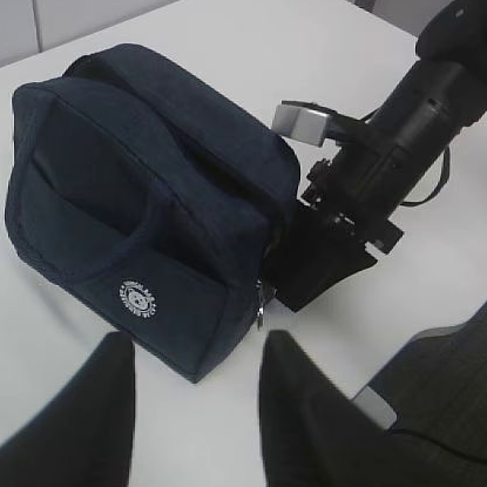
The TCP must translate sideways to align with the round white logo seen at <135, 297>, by 1.7 in to the left.
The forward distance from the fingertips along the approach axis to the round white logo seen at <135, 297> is 11.0 in.
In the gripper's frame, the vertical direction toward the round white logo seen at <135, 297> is down.
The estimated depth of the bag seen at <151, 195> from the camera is 14.3 in.
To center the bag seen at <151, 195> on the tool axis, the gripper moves 1.0 in to the left and 1.7 in down.
